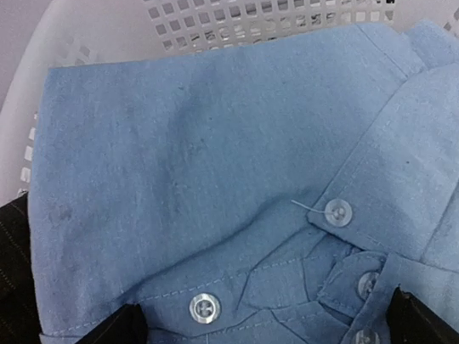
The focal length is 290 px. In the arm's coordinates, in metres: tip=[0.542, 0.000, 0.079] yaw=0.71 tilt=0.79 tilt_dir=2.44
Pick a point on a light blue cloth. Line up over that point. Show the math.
Light blue cloth: pixel (173, 162)
Where the gripper would land: (261, 323)
Gap right in the picture ≈ -0.031 m
Gap up in the picture ≈ 0.058 m
Picture right, in the arm's axes = (cos(yaw), sin(yaw)) = (cos(0.71), sin(0.71)) = (0.758, 0.652)
Picture up, in the arm's axes = (-sin(yaw), cos(yaw)) = (-0.652, 0.758)
Move = gap right × picture right + gap up × picture up = -0.031 × (0.758, 0.652) + 0.058 × (-0.652, 0.758) = (-0.061, 0.024) m
New position = tip + move = (0.542, 0.000) + (-0.061, 0.024) = (0.481, 0.024) m
Length of the move = √((-0.061)² + 0.024²) = 0.066 m
Already lined up (within 0.02 m)? 0.066 ≥ 0.02, so no
